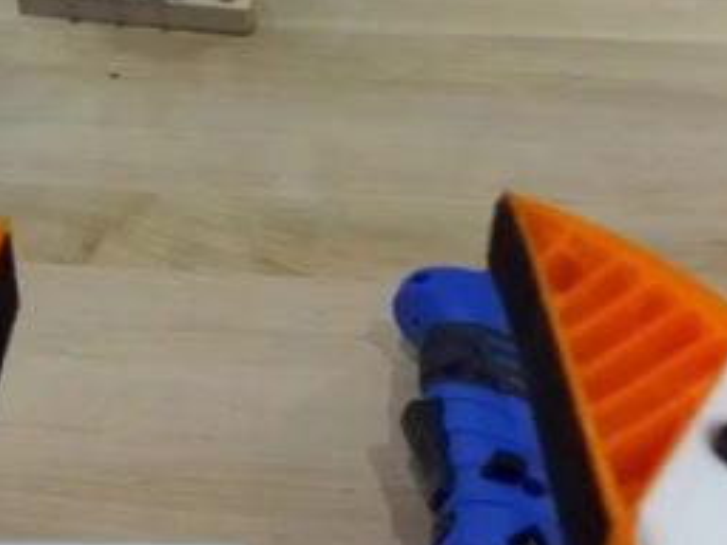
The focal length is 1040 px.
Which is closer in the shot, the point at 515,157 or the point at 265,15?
the point at 515,157

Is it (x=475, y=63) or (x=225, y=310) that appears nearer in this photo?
(x=225, y=310)

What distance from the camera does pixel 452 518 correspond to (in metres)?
0.299

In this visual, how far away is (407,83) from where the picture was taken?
51.4 cm

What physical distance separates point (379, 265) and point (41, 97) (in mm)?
191

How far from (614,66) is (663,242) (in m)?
0.133

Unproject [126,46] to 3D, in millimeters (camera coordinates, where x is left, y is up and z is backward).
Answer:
(122, 116, -519)

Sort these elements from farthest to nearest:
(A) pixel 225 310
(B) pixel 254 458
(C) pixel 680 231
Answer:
(C) pixel 680 231 → (A) pixel 225 310 → (B) pixel 254 458

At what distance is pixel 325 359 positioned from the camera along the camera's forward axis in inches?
14.96

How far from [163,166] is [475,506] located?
0.224 m

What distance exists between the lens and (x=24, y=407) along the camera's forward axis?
35.1 centimetres

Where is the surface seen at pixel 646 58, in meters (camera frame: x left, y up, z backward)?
(-0.144, 0.111, -0.548)

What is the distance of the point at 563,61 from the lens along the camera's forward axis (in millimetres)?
540

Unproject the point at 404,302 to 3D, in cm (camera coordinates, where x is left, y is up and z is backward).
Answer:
(-1.3, -1.0, -36.5)

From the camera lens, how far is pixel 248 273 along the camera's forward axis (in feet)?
1.337

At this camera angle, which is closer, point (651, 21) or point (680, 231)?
point (680, 231)

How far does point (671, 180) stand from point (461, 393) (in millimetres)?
196

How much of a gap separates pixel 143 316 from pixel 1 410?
6.3 centimetres

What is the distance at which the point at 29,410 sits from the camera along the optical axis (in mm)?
351

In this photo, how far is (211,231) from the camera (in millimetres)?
424

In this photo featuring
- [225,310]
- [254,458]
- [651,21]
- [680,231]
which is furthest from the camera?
[651,21]

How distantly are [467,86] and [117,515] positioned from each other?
0.284m

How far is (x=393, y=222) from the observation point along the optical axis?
0.438 metres
